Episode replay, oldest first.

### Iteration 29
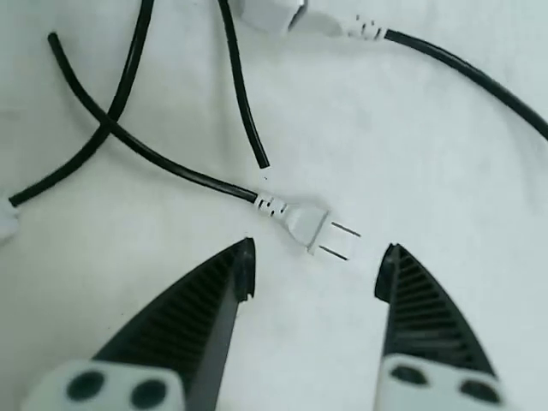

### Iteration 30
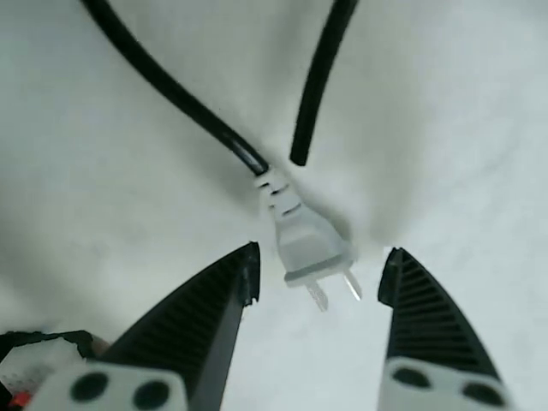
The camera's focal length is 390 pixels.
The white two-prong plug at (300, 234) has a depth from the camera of 12 centimeters.
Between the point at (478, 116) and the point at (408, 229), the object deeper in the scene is the point at (408, 229).
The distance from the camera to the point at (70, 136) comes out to 13 centimeters.
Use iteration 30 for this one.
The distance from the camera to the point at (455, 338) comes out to 9 centimeters.
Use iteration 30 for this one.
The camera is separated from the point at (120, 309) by 18 centimeters.
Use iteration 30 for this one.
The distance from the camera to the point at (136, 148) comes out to 12 centimeters.
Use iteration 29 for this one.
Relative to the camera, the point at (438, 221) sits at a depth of 19 centimeters.
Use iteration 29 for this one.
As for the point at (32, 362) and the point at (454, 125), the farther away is the point at (32, 362).
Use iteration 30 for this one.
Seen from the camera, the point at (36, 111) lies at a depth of 12 centimeters.
